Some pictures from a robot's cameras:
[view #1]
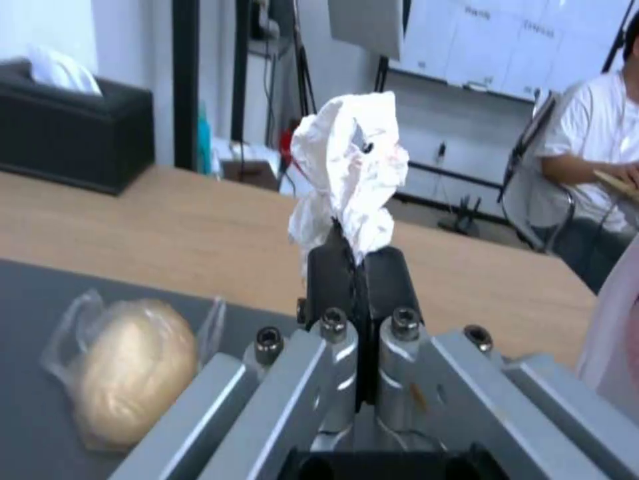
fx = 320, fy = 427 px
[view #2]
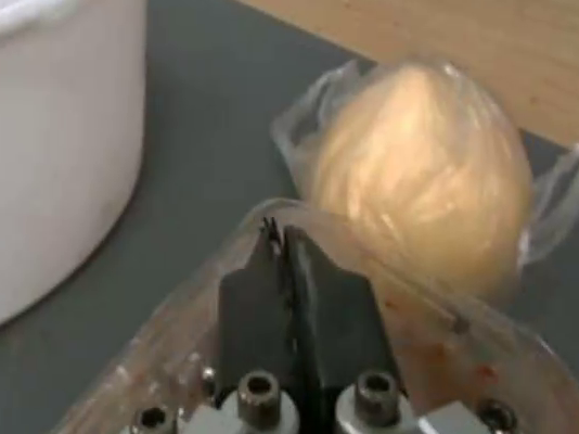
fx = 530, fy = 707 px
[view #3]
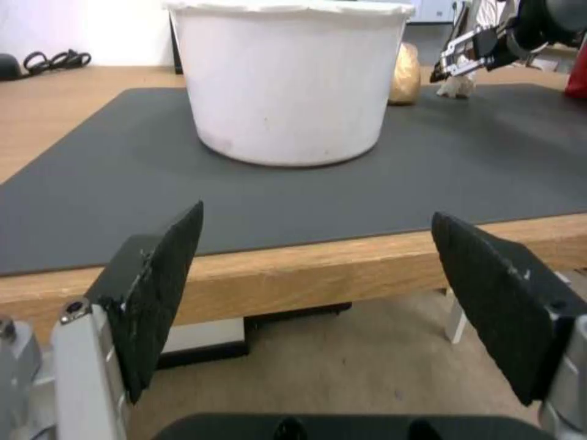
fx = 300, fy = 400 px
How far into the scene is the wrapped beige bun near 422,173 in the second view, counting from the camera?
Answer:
Around 17.6 cm
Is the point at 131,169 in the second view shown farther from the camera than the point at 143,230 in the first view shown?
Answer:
No
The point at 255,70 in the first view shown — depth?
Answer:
Around 154.5 cm
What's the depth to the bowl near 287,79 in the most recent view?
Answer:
Around 22.1 cm
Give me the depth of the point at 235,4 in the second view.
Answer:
Around 38.8 cm
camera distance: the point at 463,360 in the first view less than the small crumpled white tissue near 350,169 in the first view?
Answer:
Yes
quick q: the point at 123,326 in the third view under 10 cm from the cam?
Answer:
Yes
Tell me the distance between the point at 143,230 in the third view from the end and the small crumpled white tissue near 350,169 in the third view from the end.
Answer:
Around 38.6 cm
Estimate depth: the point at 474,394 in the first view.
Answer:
Around 6.6 cm
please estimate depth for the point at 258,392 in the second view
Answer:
Around 9.4 cm
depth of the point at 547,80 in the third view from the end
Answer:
Around 244.8 cm
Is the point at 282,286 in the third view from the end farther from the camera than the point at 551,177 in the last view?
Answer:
Yes
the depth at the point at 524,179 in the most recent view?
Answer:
Around 25.0 cm
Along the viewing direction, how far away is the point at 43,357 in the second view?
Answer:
Around 19.2 cm
